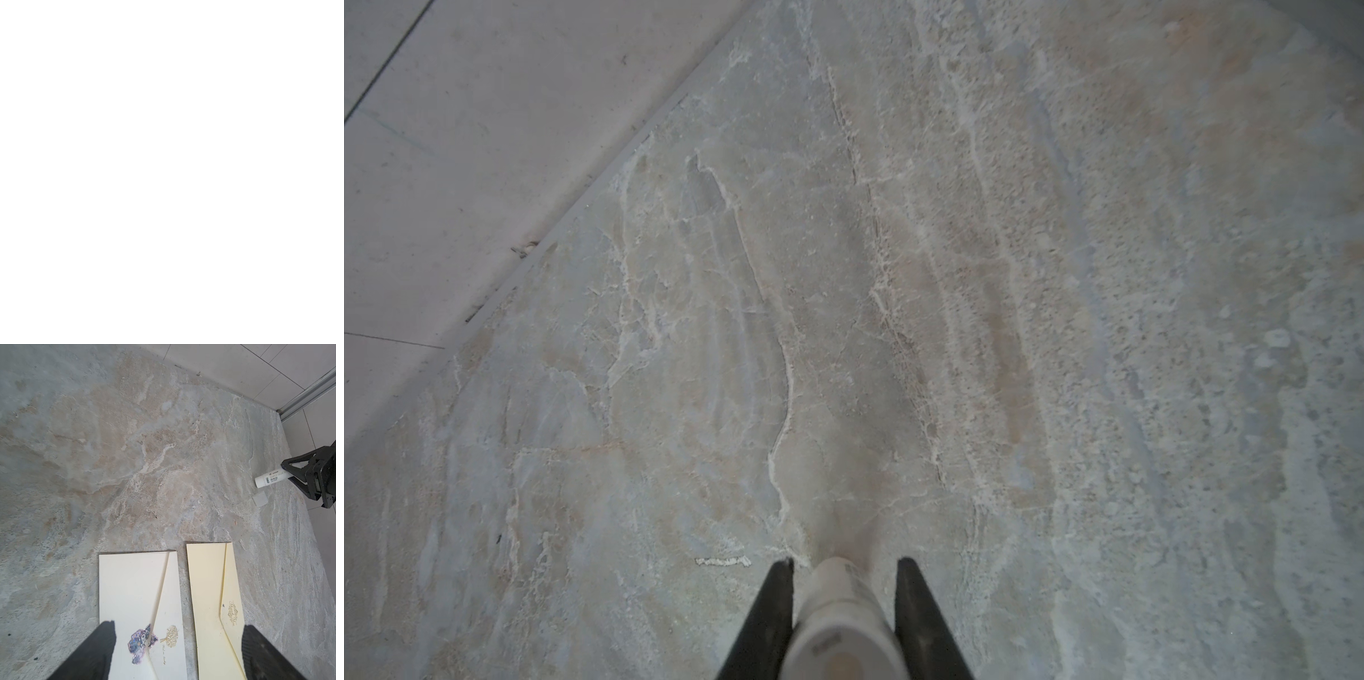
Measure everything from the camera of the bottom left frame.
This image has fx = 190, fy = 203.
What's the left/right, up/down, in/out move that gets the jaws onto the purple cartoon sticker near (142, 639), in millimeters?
left by 43, down by 135, forward by 85
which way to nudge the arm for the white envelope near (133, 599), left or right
left
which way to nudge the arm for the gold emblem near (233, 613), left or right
right
